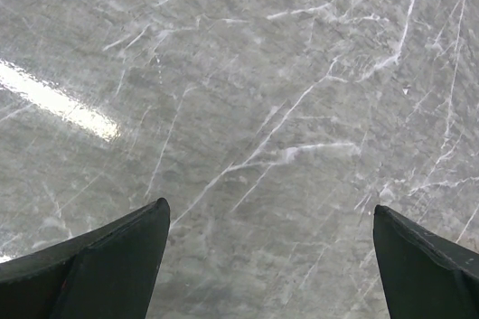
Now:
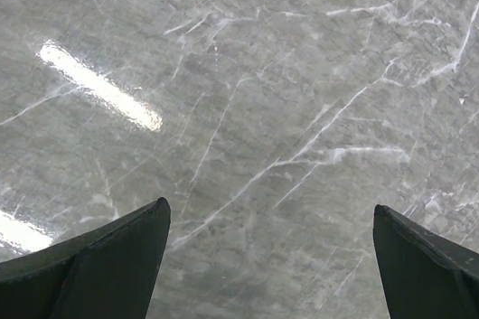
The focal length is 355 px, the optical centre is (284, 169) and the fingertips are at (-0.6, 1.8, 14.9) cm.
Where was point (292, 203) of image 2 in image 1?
[249, 205]
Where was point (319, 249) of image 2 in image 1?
[280, 247]
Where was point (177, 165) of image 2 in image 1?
[129, 179]
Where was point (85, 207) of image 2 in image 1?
[36, 232]
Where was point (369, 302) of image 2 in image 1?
[333, 291]
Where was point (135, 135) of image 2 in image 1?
[82, 154]
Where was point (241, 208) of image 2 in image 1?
[199, 215]
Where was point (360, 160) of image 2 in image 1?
[312, 157]
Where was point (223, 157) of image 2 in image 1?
[176, 168]
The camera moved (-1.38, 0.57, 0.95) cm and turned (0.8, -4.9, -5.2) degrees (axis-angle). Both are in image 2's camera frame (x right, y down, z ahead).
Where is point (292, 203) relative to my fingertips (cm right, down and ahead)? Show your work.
Match in image 1: (249, 205)
Lens distortion: small
With the camera's turn undone = (249, 205) rotated by (-0.8, 4.9, 5.2) degrees = (276, 208)
Disparity in x = 276 − 292 = -16 px
Pixels from centre = 276 − 284 = -8 px
Depth = (focal length × move right − pixels from centre × move ahead) / disparity = (355 × (-1.38) − (-8) × 0.95) / (-16) = (-489.9 − (-7.6)) / (-16) = -482.3 / (-16) = 30.1 cm
Right of the camera = (x − centre x) × depth / focal length = (292 − 284) × 30.1 / 355 = 0.7 cm
Down from the camera = (y − centre y) × depth / focal length = (203 − 169) × 30.1 / 355 = 2.9 cm
Offset = (right, down, depth) − fingertips = (0.7, 2.9, 30.1) − (-0.6, 1.8, 14.9) = (1.3, 1.1, 15.2) cm
Between the fingers? no
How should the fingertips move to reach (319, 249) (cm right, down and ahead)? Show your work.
Match in image 1: (280, 247)
Lens distortion: small
With the camera's turn undone = (280, 247) rotated by (-0.8, 4.9, 5.2) degrees = (303, 253)
Disparity in x = 303 − 319 = -16 px
Pixels from centre = 303 − 284 = 19 px
Depth = (focal length × move right − pixels from centre × move ahead) / disparity = (355 × (-1.38) − 19 × 0.95) / (-16) = (-489.9 − 18.05) / (-16) = -507.95 / (-16) = 31.7 cm
Right of the camera = (x − centre x) × depth / focal length = (319 − 284) × 31.7 / 355 = 3.1 cm
Down from the camera = (y − centre y) × depth / focal length = (249 − 169) × 31.7 / 355 = 7.1 cm
Offset = (right, down, depth) − fingertips = (3.1, 7.1, 31.7) − (-0.6, 1.8, 14.9) = (3.7, 5.3, 16.8) cm
Between the fingers? no
